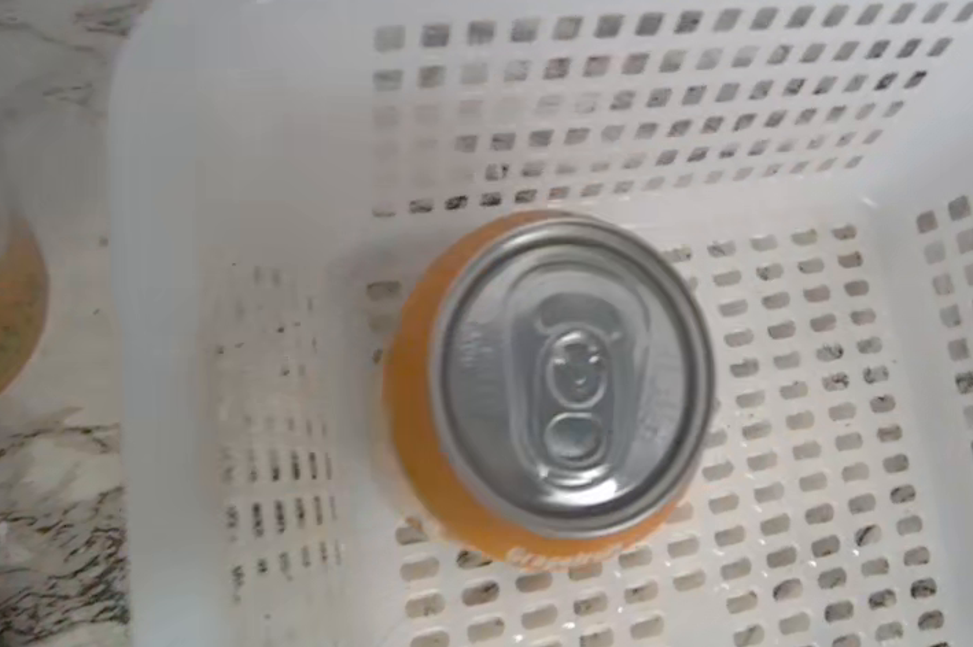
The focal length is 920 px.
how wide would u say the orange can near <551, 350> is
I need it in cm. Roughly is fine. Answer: 6cm wide.
